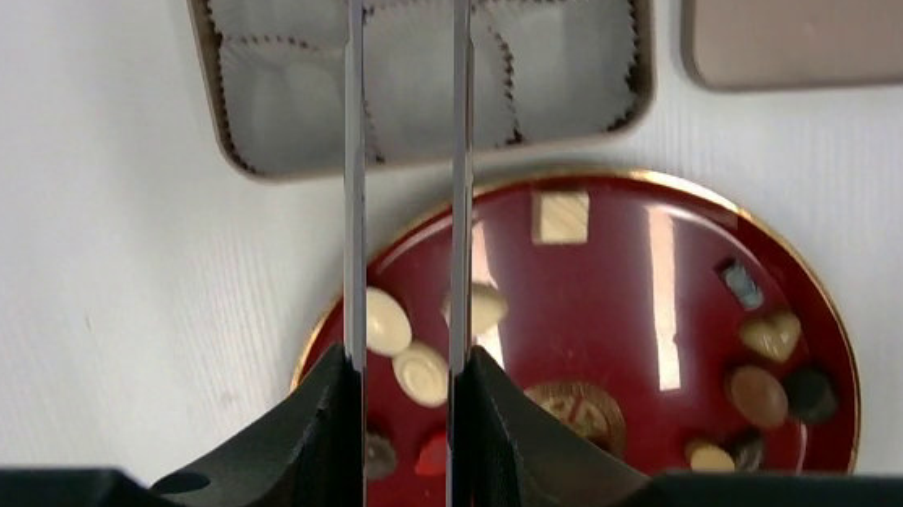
- Does the distance from the fingertips to the red plate located at [626, 315], in a straight line, come to more than 4.3 inches?
A) No
B) Yes
- B
- Would a straight-line move of 6 inches from the gripper's fingertips be enough to reach the gold emblem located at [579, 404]?
A) No
B) Yes
- A
